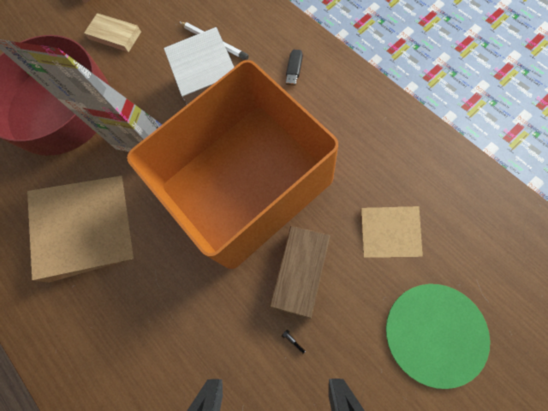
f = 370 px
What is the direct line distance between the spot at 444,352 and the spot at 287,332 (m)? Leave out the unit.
0.149
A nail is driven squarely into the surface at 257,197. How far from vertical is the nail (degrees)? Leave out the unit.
0
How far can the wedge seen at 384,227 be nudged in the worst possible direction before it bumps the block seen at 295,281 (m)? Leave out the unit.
0.035
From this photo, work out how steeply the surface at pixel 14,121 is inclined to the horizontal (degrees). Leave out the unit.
0
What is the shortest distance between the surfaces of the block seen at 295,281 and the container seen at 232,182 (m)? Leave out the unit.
0.010
